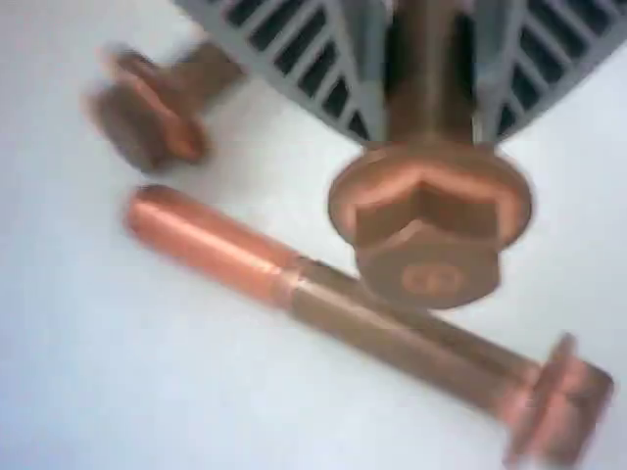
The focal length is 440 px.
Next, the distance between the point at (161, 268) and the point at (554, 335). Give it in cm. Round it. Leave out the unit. 17
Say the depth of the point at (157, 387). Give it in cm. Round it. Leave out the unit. 21
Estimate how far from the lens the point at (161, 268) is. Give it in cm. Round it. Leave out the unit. 18
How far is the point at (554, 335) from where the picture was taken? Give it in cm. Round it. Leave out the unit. 19
